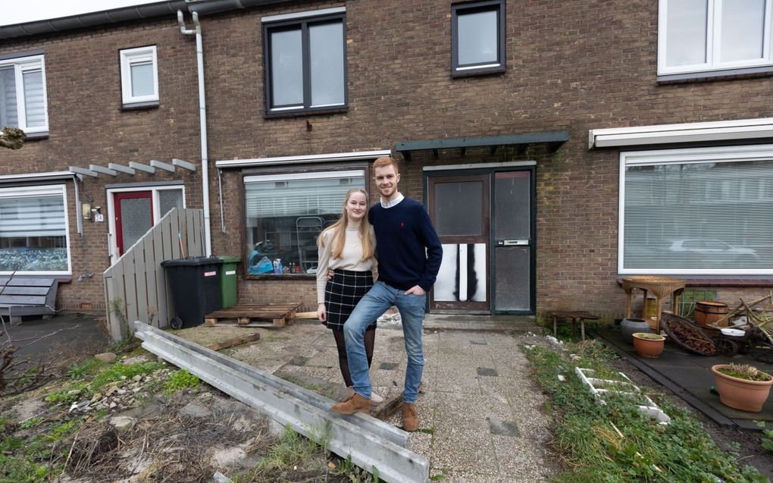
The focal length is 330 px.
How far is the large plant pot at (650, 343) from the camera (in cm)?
385.7
